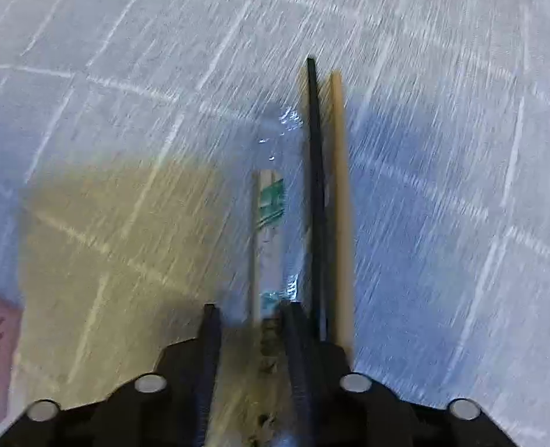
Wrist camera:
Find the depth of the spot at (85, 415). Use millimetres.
That's 64 mm.
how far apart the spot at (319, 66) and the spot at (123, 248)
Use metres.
Best guess: 0.113 m.
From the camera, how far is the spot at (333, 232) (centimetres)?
Estimated at 13.0 cm.
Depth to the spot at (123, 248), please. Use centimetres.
Maybe 13.9 cm.
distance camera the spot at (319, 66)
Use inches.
It's roughly 5.6 in from the lens.
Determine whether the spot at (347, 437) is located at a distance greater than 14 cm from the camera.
No.
